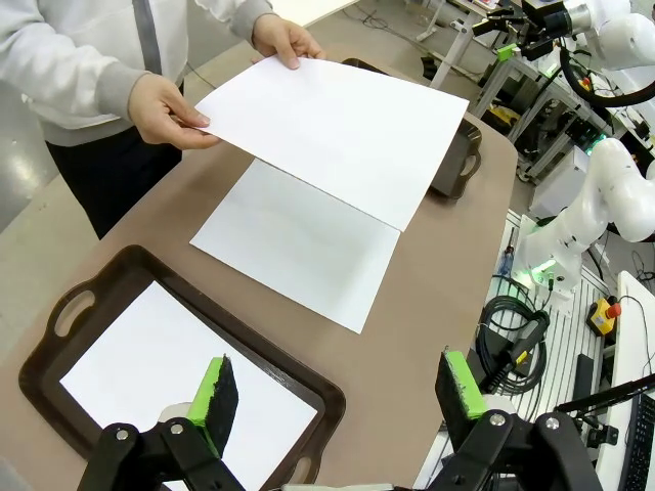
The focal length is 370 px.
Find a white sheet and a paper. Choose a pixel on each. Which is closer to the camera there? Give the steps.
White sheet: pixel (299, 240), depth ≈ 60.0 cm
Paper: pixel (146, 365), depth ≈ 44.3 cm
Comparison: 44.3 < 60.0
Closer to the camera: paper
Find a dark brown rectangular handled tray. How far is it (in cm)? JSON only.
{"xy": [133, 268], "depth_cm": 49.8}
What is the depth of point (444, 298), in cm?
62.7
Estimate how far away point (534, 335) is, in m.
0.766
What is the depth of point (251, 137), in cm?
39.9
